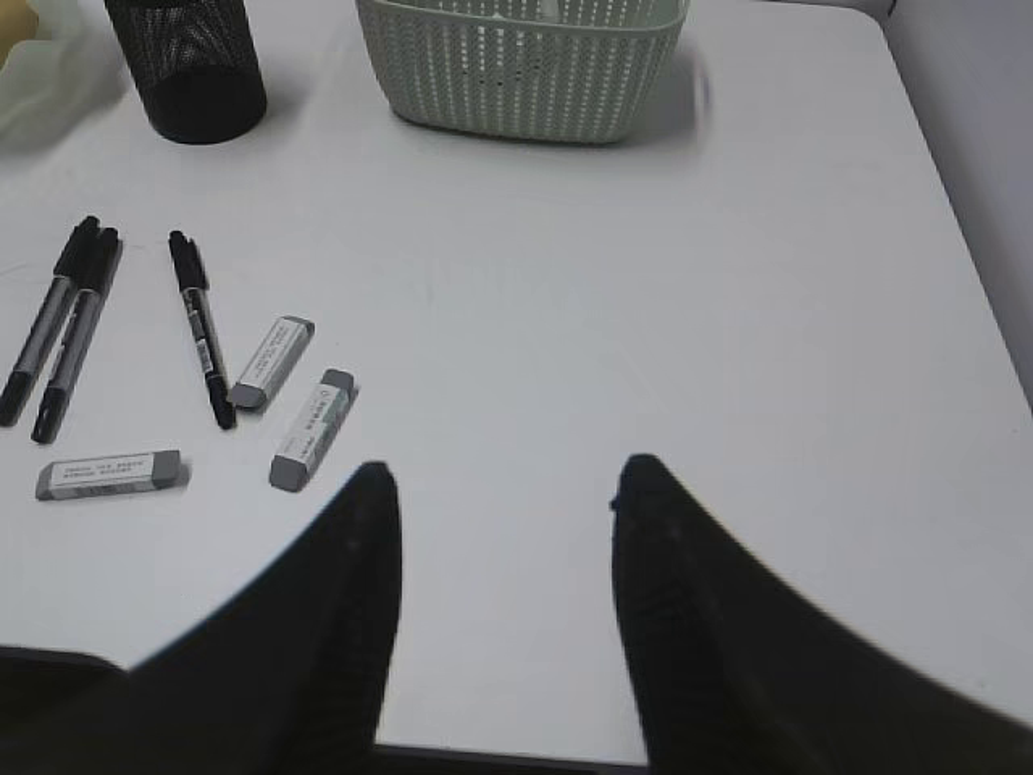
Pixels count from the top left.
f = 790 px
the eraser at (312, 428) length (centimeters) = 6.3
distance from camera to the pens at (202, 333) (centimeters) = 39.8
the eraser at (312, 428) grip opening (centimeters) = 2.0
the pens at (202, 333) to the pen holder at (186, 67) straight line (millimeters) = 173
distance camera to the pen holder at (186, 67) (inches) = 18.2
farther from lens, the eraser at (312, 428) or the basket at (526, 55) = basket
